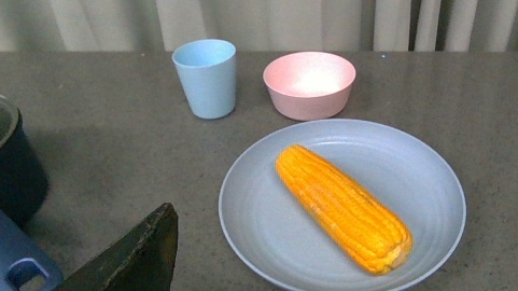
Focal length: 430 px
Would you mind estimating how wide the corn is?
4.8 cm
How far into the scene is the plate, counting from the camera?
38.3 cm
